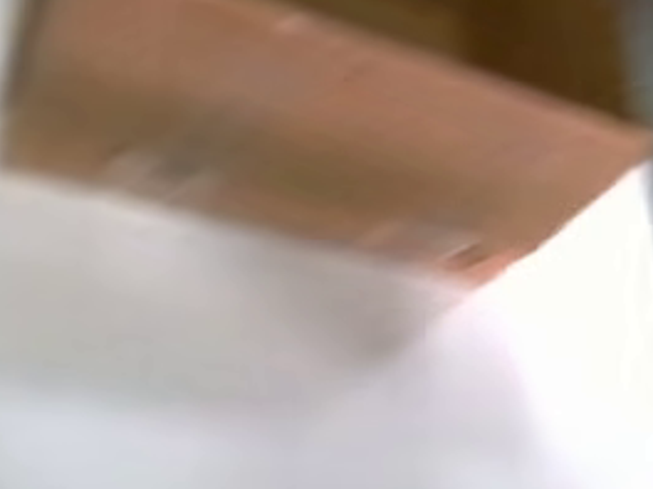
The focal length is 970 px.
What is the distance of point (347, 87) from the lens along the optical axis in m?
0.45

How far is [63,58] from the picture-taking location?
1.420 ft

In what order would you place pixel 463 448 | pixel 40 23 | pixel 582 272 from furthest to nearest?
pixel 582 272
pixel 463 448
pixel 40 23

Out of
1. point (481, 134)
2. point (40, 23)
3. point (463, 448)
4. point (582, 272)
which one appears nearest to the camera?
point (40, 23)

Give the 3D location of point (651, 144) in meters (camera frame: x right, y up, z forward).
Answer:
(0.165, 0.051, 0.491)

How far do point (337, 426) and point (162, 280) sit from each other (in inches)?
4.74

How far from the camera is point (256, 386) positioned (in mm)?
505

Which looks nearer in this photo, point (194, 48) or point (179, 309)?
point (194, 48)

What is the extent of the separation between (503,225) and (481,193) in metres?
0.04

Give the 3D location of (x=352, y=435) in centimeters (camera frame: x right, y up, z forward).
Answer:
(1.4, -10.4, 51.8)

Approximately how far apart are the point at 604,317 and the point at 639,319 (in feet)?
0.11

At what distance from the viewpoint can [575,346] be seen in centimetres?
63.4

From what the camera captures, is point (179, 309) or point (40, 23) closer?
point (40, 23)

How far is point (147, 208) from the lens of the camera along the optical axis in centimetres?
52.8

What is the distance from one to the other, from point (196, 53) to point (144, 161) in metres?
0.08

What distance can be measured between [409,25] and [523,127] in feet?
0.82

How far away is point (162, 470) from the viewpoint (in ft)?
1.50

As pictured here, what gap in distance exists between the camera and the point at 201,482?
0.46 m

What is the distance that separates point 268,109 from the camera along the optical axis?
46.2cm

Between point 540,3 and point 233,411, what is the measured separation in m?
0.34

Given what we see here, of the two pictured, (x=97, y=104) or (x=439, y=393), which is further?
(x=439, y=393)

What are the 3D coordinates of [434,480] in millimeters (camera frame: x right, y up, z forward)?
(60, -132, 528)

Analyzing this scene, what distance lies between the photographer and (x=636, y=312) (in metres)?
0.68
